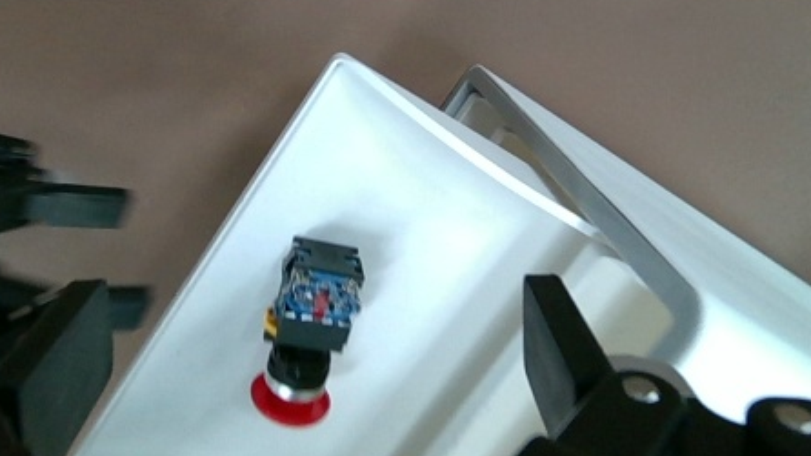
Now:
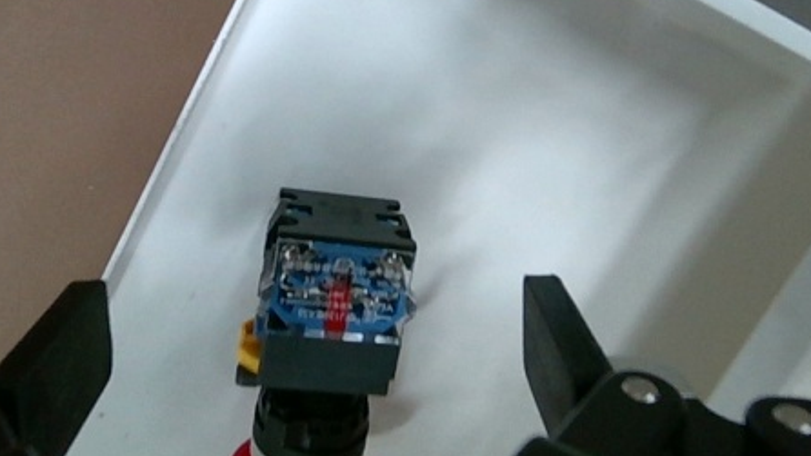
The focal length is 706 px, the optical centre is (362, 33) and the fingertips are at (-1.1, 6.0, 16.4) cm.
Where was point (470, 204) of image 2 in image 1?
[397, 252]
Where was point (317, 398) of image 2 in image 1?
[304, 351]
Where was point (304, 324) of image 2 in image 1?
[302, 313]
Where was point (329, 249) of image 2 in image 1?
[319, 275]
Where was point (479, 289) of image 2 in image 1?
[398, 294]
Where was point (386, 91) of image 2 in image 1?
[357, 189]
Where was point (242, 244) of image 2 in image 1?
[270, 263]
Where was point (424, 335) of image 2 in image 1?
[364, 323]
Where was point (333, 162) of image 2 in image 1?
[324, 218]
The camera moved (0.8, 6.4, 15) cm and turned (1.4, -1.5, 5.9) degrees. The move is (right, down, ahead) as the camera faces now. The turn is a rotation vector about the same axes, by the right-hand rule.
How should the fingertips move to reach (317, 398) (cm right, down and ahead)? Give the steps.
In image 1: (304, 351)
Lens distortion: small
Corrected for the turn = (304, 351) rotated by (-1.4, 1.5, -5.9) degrees = (356, 375)
Shift in x = 356 - 317 = 39 px
Pixels from centre = 356 - 362 = -6 px
Depth = (focal length * move right - pixels from centre * move ahead) / shift = (706 * 0.8 - (-6) * 15) / 39 = (564.8 - (-90)) / 39 = 654.8 / 39 = 16.8 cm
Right of the camera = (x - centre x) * depth / focal length = (317 - 362) * 16.8 / 706 = -1.1 cm
Down from the camera = (y - centre y) * depth / focal length = (398 - 33) * 16.8 / 706 = 8.7 cm
Offset = (right, down, depth) - fingertips = (-1.1, 8.7, 16.8) - (-1.1, 6.0, 16.4) = (0.0, 2.7, 0.4) cm
Is that point where the fingertips would close? no
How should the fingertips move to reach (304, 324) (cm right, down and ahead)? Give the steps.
In image 1: (302, 313)
Lens distortion: small
Corrected for the turn = (302, 313) rotated by (-1.4, 1.5, -5.9) degrees = (350, 337)
Shift in x = 350 - 304 = 46 px
Pixels from centre = 350 - 362 = -12 px
Depth = (focal length * move right - pixels from centre * move ahead) / shift = (706 * 0.8 - (-12) * 15) / 46 = (564.8 - (-180)) / 46 = 744.8 / 46 = 16.2 cm
Right of the camera = (x - centre x) * depth / focal length = (304 - 362) * 16.2 / 706 = -1.3 cm
Down from the camera = (y - centre y) * depth / focal length = (324 - 33) * 16.2 / 706 = 6.7 cm
Offset = (right, down, depth) - fingertips = (-1.3, 6.7, 16.2) - (-1.1, 6.0, 16.4) = (-0.2, 0.7, -0.2) cm
Is that point where the fingertips would close? yes
